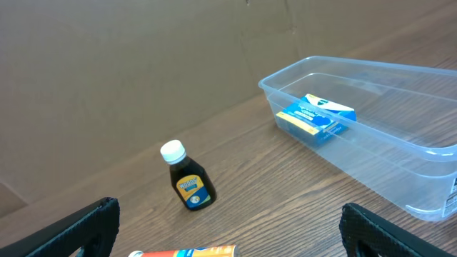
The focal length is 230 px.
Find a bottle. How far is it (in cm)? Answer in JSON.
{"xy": [193, 185], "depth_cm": 32.6}
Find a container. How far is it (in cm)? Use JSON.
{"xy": [394, 150], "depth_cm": 20.6}
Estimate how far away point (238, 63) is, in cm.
59.5
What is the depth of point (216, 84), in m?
0.599
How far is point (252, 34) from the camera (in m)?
0.577
